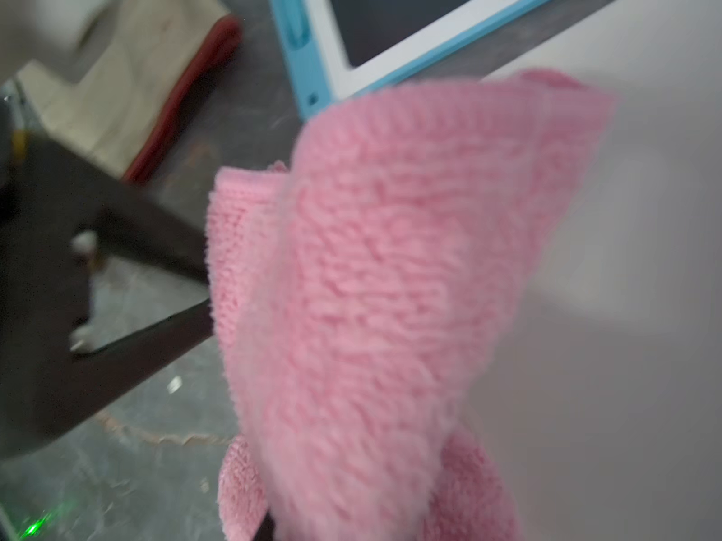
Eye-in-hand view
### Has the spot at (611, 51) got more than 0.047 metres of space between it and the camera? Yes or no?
Yes

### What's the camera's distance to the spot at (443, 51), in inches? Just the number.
4.4

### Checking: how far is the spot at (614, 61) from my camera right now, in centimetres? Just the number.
9.8

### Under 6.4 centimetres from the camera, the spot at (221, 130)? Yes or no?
No

